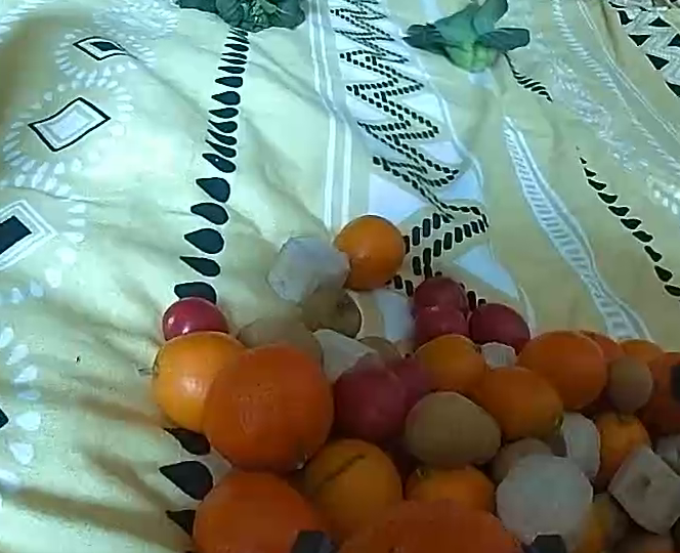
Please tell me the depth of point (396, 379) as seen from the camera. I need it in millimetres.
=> Approximately 211 millimetres.
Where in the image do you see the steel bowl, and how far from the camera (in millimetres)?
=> I can't spot any steel bowl.
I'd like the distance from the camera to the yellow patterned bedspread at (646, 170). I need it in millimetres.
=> 551 millimetres or so.
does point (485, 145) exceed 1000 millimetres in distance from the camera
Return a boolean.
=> False
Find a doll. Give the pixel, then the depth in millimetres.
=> I can't find the doll in this picture.
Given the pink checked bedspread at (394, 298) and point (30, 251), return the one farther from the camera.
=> No pink checked bedspread in view, so I can't say.
